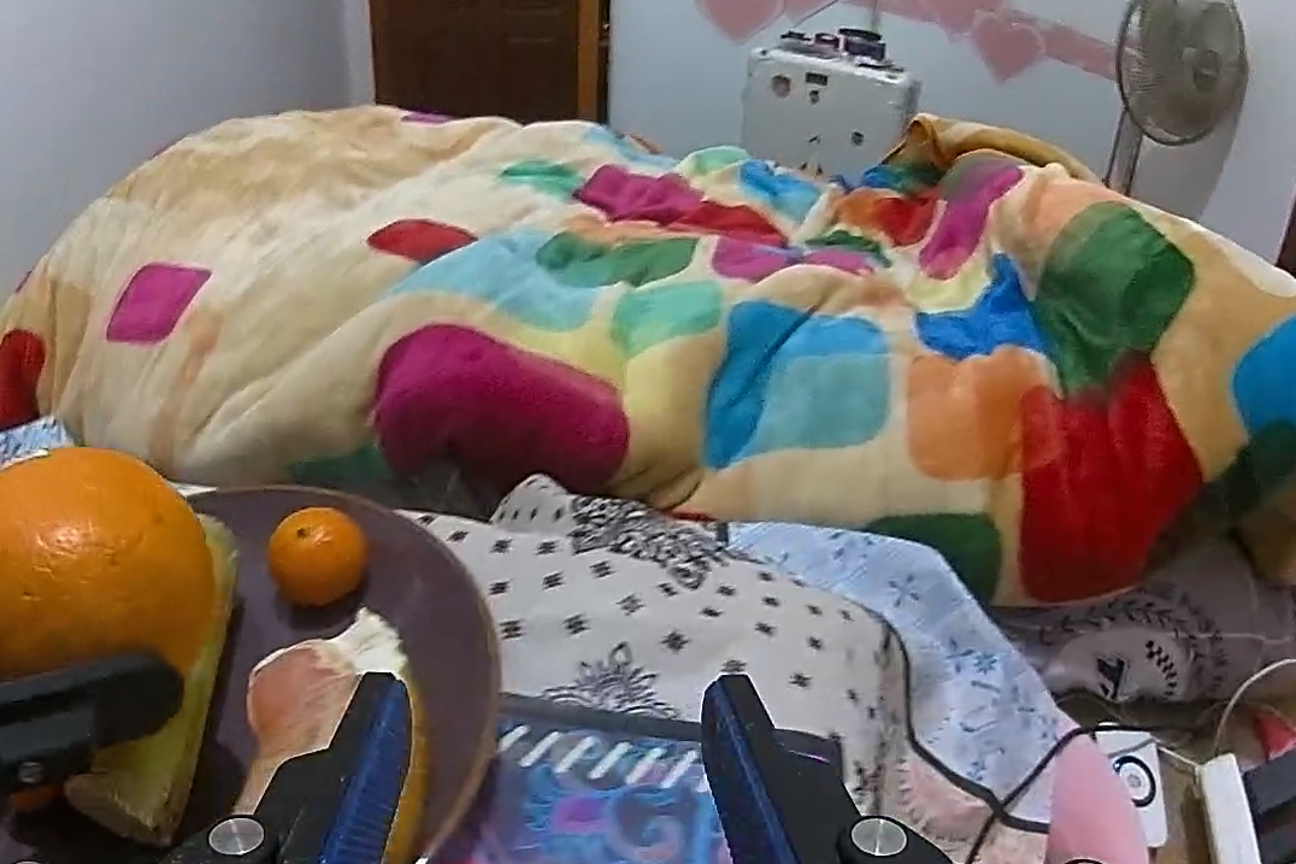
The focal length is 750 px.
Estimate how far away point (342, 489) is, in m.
0.459
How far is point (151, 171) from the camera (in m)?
0.651
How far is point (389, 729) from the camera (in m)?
0.105
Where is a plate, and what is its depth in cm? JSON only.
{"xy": [414, 588], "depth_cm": 23.4}
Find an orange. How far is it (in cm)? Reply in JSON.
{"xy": [314, 556], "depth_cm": 23.0}
